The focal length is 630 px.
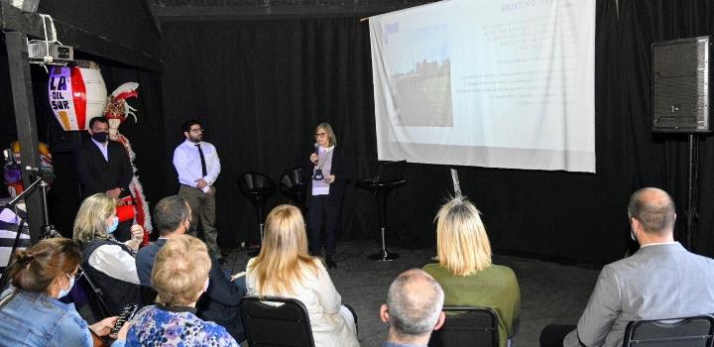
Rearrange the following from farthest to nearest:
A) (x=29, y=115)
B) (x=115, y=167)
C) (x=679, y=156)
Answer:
(x=115, y=167) > (x=679, y=156) > (x=29, y=115)

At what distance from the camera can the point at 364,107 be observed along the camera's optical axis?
7.46 meters

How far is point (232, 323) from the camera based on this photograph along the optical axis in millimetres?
3248

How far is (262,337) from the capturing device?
276cm

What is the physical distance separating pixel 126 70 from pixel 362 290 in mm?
3646

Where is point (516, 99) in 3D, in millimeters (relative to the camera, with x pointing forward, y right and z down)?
(5613, 1415, -657)

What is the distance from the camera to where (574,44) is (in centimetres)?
512

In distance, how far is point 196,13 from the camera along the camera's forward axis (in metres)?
7.23

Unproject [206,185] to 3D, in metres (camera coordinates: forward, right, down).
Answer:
(6.50, -1.55, 0.13)

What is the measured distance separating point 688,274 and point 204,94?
6.04 meters

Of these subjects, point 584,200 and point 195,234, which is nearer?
point 584,200

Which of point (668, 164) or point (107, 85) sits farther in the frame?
point (107, 85)

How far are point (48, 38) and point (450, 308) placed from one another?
2.90 m

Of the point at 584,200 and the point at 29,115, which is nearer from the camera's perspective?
the point at 29,115

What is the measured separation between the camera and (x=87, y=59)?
567 centimetres

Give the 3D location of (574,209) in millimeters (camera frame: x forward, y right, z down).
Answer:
(5730, 1975, 328)

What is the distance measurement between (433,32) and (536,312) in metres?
2.99

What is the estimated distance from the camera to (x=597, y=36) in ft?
17.2

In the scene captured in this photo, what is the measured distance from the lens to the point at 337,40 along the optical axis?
7418 millimetres

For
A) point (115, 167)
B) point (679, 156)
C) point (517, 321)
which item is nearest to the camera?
point (517, 321)

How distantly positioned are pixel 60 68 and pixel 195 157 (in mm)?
1873

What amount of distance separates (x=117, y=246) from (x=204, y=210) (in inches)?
135

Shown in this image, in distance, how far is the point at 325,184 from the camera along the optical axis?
6.21m
